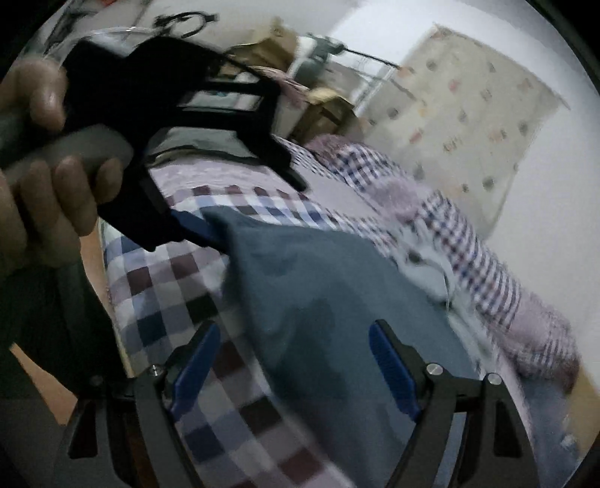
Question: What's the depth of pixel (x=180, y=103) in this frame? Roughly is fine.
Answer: 87 mm

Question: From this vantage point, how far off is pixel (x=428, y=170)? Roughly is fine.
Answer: 1215 mm

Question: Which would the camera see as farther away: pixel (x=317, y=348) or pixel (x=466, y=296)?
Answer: pixel (x=466, y=296)

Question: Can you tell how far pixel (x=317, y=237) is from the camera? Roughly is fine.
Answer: 271 mm

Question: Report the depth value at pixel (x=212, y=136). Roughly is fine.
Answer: 312 mm

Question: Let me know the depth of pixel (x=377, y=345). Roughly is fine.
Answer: 99 mm

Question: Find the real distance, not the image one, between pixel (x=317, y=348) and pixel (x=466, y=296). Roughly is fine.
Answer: 644 mm

